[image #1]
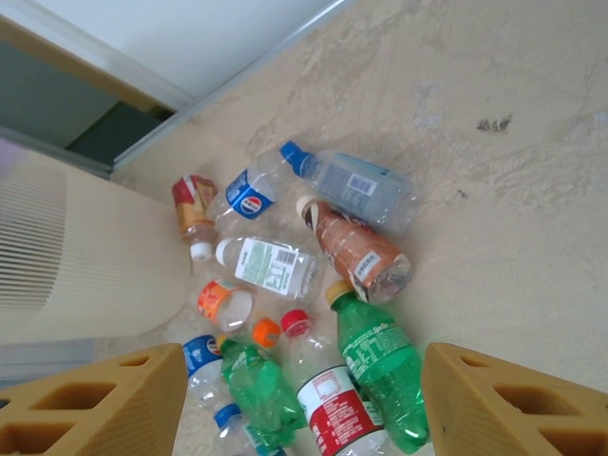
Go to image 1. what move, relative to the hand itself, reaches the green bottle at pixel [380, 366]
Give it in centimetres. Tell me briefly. I'd say 6.5 centimetres right, 17.8 centimetres down and 16.3 centimetres forward.
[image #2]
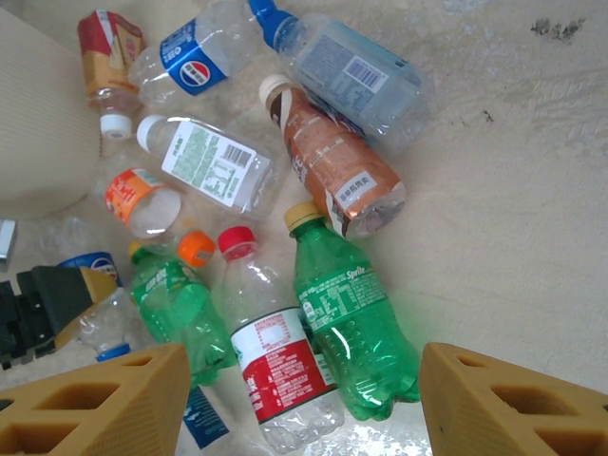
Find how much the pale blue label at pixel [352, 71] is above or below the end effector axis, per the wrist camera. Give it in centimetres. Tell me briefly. Looks like 5.0 centimetres up.
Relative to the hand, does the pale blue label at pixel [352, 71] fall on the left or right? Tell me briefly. Right, that's it.
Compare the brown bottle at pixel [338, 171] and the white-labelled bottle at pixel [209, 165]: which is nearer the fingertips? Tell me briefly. It's the brown bottle that's closer.
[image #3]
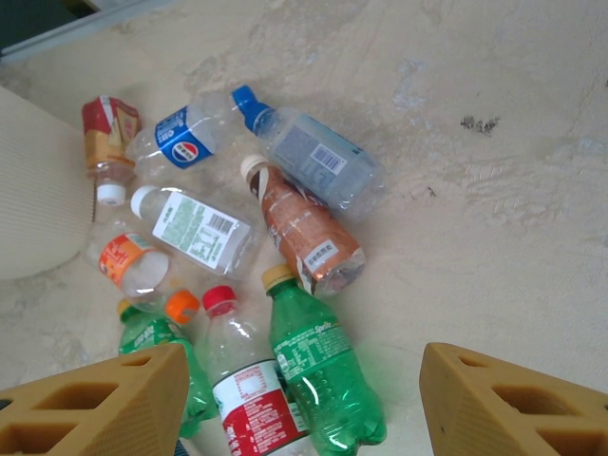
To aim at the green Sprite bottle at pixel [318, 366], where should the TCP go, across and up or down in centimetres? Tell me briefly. 1.0 centimetres right and 15.0 centimetres down in the gripper's frame.
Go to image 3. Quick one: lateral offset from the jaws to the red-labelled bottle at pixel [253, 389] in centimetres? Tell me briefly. About 4.1 centimetres left.
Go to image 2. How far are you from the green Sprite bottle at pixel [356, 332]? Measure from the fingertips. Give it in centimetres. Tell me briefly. 16.2 centimetres away.
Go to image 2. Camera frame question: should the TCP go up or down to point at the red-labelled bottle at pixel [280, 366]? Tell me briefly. Shift down.
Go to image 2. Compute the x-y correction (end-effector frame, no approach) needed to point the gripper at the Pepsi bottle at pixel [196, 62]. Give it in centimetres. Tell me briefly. 10.2 centimetres left and 5.3 centimetres up, roughly.
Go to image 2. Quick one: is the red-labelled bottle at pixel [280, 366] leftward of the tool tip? yes
